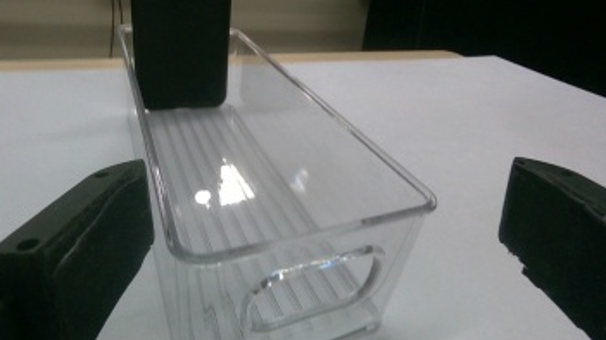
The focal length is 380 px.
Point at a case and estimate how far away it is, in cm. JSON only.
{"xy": [180, 25], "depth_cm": 30.5}
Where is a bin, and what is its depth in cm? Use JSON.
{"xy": [268, 194], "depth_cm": 25.6}
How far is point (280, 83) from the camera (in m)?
0.252
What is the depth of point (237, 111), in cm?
34.3
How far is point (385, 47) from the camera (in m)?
1.590
